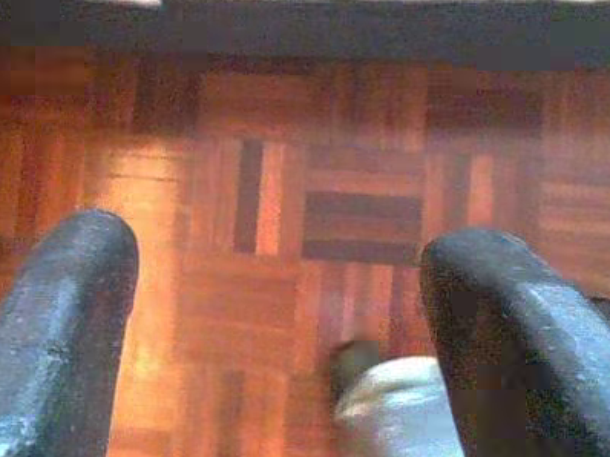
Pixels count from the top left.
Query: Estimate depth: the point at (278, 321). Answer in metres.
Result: Around 0.691 meters
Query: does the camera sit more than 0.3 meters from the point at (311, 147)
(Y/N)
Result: Y
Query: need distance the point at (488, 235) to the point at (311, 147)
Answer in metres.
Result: Around 0.615 meters
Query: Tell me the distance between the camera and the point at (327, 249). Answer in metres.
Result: Around 0.701 meters
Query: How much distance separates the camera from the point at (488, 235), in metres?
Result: Around 0.098 meters
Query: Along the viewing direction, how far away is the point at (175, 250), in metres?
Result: Around 0.684 meters
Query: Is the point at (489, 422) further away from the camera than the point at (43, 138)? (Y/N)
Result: N
